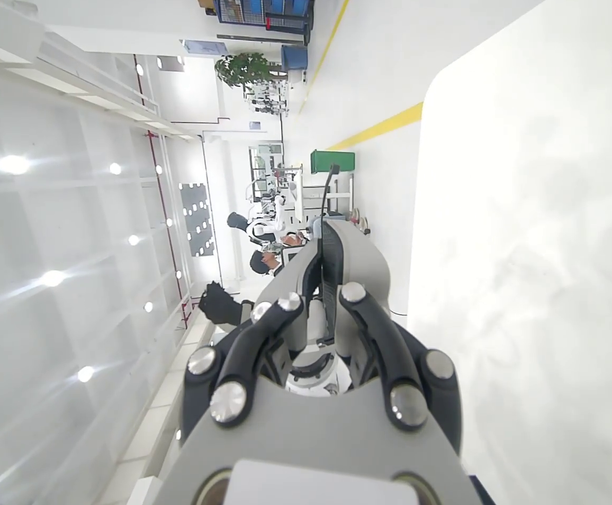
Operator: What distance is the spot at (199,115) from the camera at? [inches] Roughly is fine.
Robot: Around 251 in
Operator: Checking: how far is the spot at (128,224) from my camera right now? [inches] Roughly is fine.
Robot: Around 201 in
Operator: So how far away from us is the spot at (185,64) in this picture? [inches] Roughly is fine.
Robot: Around 231 in
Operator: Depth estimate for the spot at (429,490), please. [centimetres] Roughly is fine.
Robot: Around 5 cm
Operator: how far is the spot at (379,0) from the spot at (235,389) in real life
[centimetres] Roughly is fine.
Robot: Around 272 cm
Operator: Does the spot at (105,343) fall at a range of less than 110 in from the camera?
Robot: No
